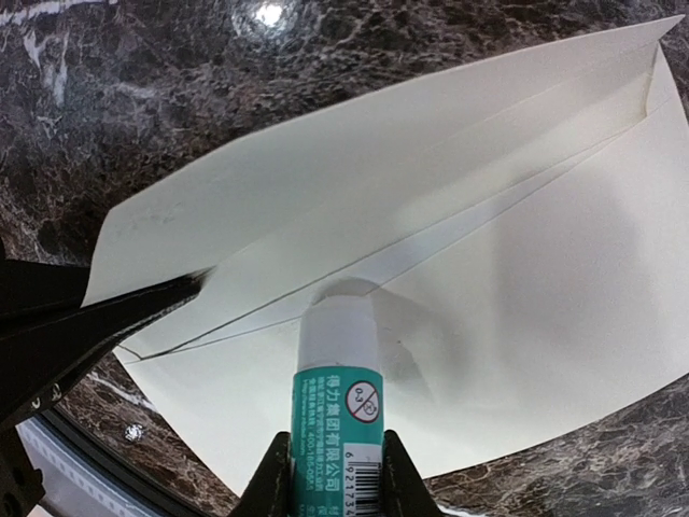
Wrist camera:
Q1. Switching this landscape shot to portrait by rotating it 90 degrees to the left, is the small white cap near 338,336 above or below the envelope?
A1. Below

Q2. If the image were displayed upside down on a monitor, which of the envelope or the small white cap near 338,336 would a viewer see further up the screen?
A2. The small white cap

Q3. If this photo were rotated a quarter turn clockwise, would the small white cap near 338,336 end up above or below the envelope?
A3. Above

